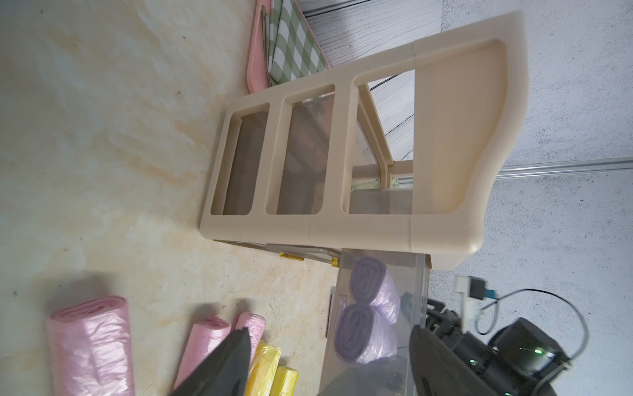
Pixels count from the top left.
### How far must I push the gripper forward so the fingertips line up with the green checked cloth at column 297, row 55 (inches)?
Approximately 15.8 inches.

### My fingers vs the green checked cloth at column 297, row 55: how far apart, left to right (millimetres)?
Around 44 millimetres to the left.

